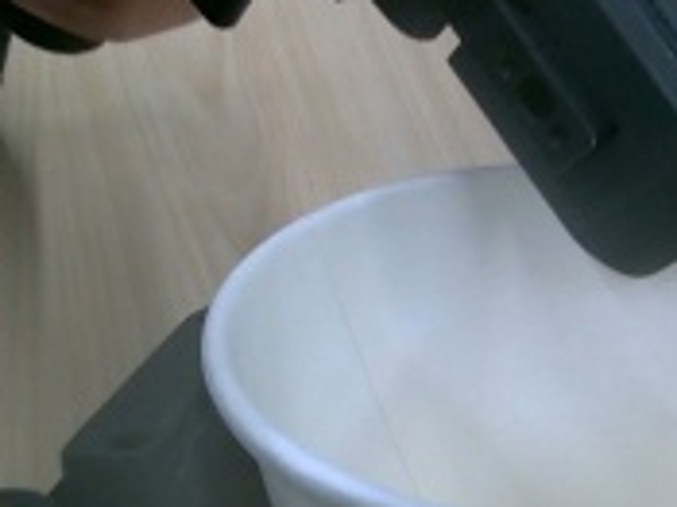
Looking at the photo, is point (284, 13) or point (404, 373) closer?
point (404, 373)

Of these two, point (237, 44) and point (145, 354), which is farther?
point (237, 44)

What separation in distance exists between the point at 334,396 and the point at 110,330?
16.0 cm

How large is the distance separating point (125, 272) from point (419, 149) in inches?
3.87

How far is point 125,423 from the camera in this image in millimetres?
74

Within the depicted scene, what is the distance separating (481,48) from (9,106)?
0.24 m

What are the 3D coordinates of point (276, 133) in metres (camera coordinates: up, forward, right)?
(0.039, 0.289, -0.019)

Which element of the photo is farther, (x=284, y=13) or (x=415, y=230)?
(x=284, y=13)

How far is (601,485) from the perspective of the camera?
105mm

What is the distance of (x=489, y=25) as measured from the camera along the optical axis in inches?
4.03

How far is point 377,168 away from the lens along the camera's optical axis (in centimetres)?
27.4

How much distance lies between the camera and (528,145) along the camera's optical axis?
0.11m

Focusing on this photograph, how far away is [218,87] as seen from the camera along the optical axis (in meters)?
0.31

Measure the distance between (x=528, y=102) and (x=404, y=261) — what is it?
2.8 cm

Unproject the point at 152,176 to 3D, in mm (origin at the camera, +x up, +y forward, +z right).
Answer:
(24, 280, -56)

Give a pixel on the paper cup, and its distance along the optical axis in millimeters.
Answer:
(597, 470), 105 millimeters

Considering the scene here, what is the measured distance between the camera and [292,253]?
8.8cm

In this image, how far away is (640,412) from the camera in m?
0.10
